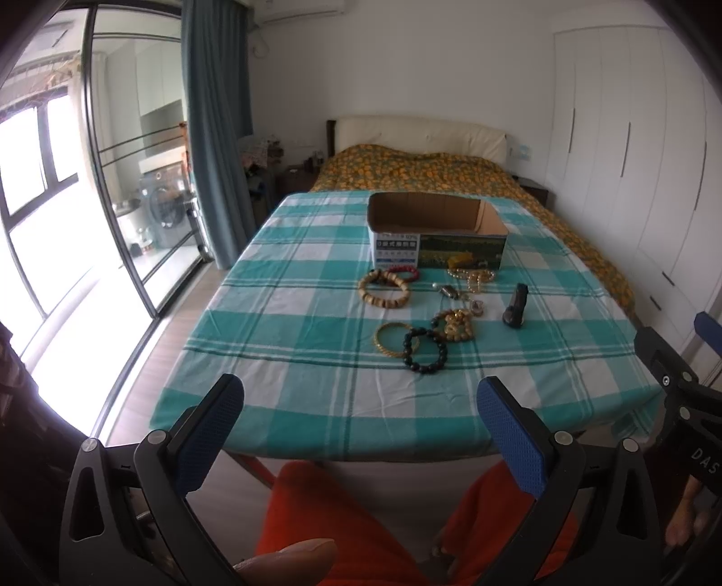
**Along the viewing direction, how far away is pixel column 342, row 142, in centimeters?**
226.7 centimeters

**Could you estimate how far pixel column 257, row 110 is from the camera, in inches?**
86.4 inches

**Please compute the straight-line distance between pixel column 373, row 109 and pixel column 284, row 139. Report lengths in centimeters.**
92.3 centimeters

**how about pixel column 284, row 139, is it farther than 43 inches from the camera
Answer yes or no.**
yes

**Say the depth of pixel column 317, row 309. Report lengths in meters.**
0.464 meters

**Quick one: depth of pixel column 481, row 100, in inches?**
79.2 inches

